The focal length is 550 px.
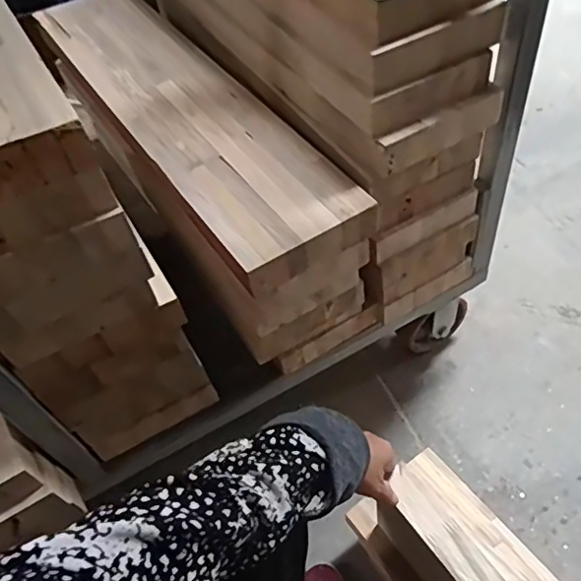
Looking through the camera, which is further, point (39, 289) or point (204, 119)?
point (204, 119)

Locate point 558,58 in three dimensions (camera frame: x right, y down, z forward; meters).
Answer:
(0.749, -0.631, 1.542)

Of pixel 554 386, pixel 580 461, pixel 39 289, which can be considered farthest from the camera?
pixel 554 386

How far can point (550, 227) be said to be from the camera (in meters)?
1.112

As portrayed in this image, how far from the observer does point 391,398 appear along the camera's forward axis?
905 millimetres

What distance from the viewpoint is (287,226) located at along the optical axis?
55.0cm

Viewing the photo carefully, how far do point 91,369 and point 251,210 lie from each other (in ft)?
0.726

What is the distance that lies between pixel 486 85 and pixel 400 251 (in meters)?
0.195

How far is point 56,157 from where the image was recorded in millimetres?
433

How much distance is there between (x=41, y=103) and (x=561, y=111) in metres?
1.312

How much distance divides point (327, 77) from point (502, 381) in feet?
1.874

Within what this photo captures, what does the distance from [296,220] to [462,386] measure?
0.500 m

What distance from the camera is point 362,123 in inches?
21.81

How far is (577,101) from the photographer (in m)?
1.402

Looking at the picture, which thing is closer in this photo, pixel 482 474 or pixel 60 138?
pixel 60 138

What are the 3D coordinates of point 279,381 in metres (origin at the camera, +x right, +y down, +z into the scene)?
(-0.011, 0.122, 0.717)

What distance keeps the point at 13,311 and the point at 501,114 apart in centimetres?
52.4

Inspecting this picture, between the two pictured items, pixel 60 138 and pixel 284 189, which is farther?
pixel 284 189

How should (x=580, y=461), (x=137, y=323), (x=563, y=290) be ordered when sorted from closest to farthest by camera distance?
1. (x=137, y=323)
2. (x=580, y=461)
3. (x=563, y=290)

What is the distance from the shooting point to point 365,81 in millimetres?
539

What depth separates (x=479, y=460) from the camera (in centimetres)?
81.0

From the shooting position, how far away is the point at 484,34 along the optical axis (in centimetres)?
55.7

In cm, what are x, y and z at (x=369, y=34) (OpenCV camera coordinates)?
(7.6, -22.5, 52.7)
